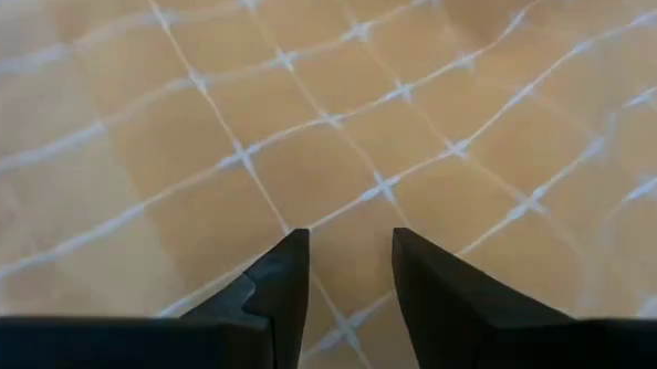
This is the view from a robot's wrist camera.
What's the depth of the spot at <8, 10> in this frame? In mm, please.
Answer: About 124 mm.
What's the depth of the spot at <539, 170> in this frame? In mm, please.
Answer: About 141 mm.
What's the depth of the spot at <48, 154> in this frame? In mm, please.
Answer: About 112 mm.
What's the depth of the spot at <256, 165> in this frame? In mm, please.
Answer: About 122 mm.
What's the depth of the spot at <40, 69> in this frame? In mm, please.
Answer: About 120 mm.
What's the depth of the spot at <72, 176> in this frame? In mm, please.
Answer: About 111 mm.
